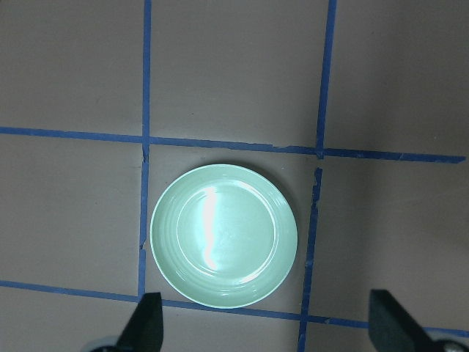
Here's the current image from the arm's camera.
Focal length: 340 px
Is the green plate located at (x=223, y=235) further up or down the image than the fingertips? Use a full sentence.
The green plate located at (x=223, y=235) is further up in the image.
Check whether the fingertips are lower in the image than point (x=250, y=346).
No.
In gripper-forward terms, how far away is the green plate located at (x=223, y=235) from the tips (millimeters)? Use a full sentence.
In the gripper's forward direction, the gap from the tips to the green plate located at (x=223, y=235) measures 323 millimeters.
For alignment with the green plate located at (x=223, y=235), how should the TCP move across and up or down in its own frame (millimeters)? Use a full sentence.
The alignment correction needed for the green plate located at (x=223, y=235) in the end effector's frame is 34 millimeters left and 63 millimeters down.
